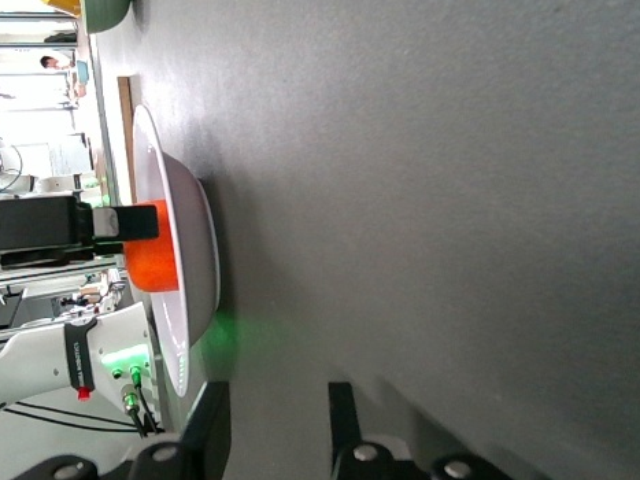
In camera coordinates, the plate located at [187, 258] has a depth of 32 centimetres.
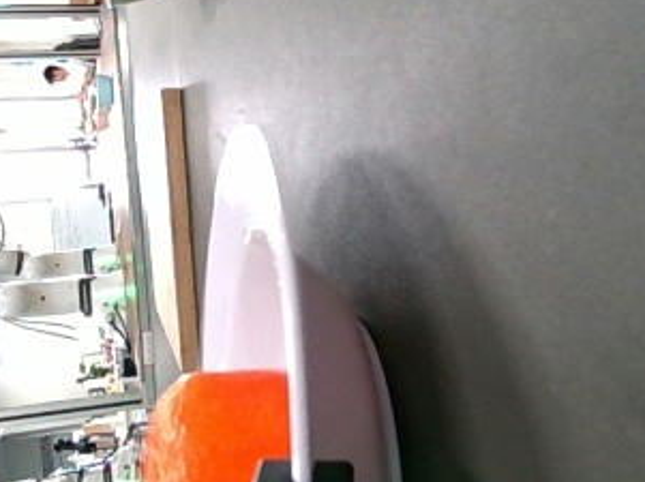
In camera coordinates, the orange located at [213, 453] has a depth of 20 centimetres.
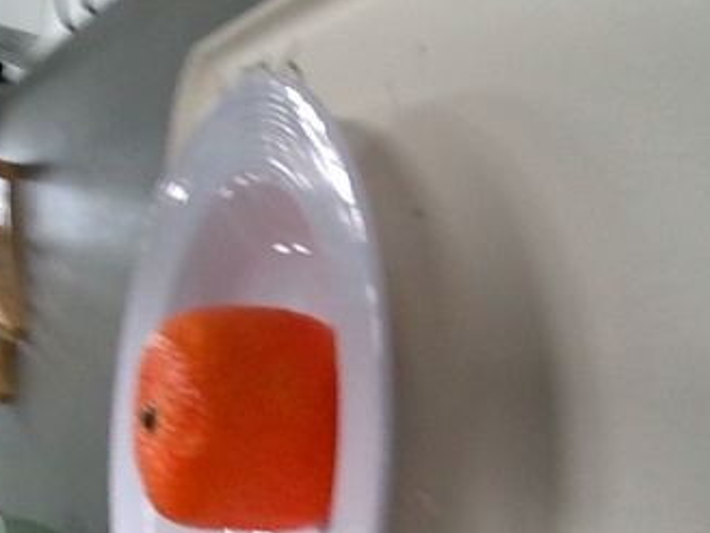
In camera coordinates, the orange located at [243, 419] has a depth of 21 centimetres.
